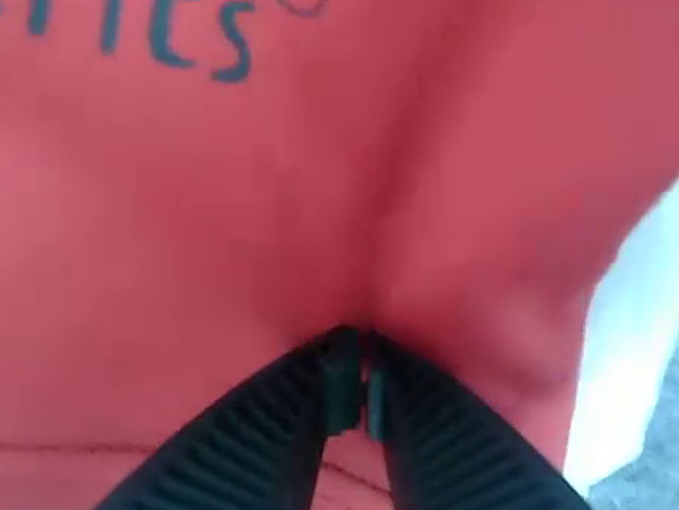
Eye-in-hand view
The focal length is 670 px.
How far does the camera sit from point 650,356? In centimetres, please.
13.2 centimetres.
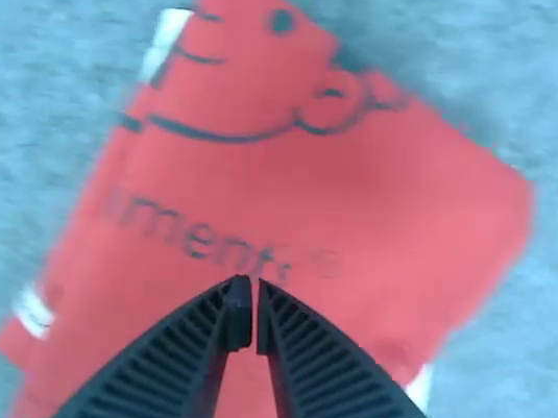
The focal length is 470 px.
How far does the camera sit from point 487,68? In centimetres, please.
21.6 centimetres.
